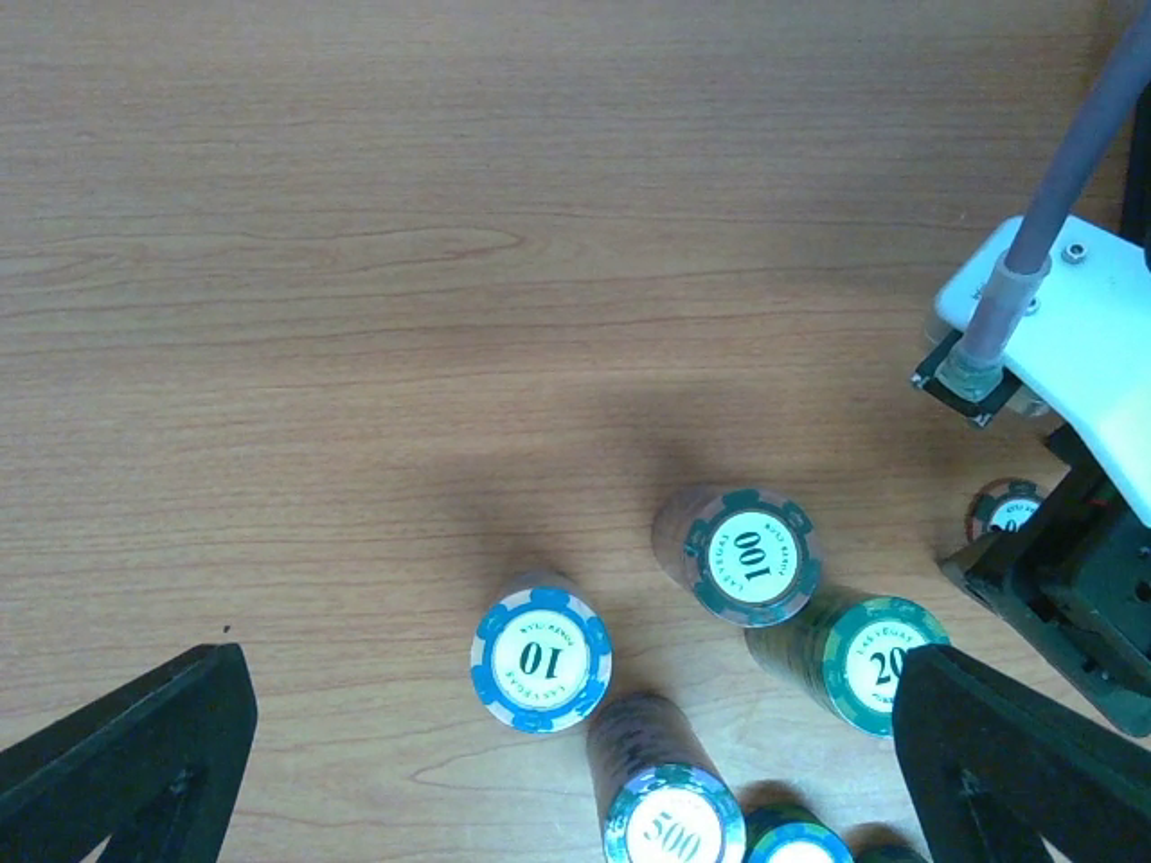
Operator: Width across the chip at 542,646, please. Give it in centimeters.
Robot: 4 centimeters
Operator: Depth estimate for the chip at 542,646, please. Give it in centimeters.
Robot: 20 centimeters
